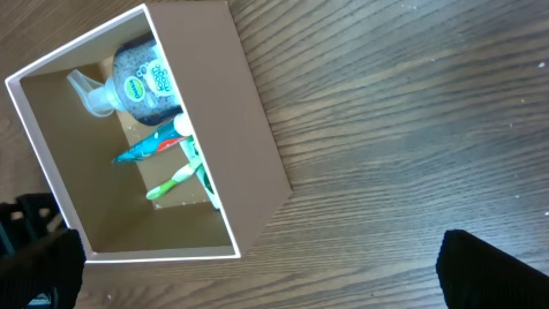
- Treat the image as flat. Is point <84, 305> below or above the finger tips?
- Point <84, 305> appears below the finger tips in the image.
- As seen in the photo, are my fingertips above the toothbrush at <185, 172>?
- No.
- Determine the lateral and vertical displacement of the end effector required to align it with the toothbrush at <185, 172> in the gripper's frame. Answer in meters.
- Go 0.07 m left and 0.14 m down.
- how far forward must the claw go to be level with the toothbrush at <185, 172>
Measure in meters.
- I'd say 0.25 m.
